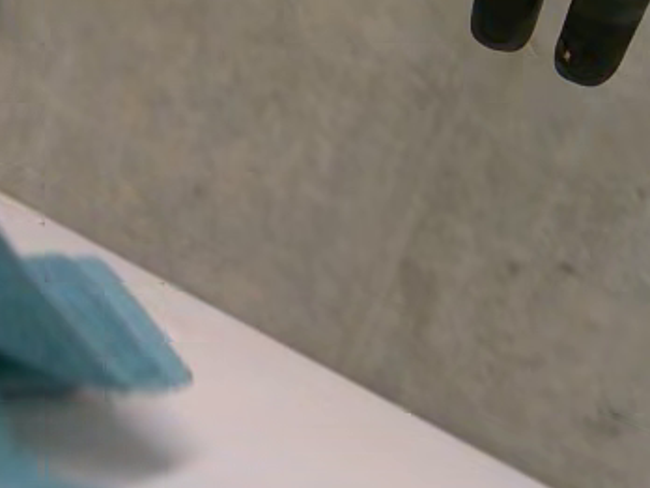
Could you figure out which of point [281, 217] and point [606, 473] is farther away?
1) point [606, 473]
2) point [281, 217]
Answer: 2) point [281, 217]
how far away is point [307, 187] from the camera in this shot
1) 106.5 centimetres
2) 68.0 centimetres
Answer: 2) 68.0 centimetres
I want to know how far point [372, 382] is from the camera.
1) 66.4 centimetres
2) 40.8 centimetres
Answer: 1) 66.4 centimetres
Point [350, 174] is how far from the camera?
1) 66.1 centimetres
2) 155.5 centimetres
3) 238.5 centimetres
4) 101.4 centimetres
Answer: 1) 66.1 centimetres
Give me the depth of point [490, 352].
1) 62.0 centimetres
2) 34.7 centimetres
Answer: 1) 62.0 centimetres
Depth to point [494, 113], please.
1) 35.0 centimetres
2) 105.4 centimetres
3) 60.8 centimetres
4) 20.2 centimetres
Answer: 3) 60.8 centimetres
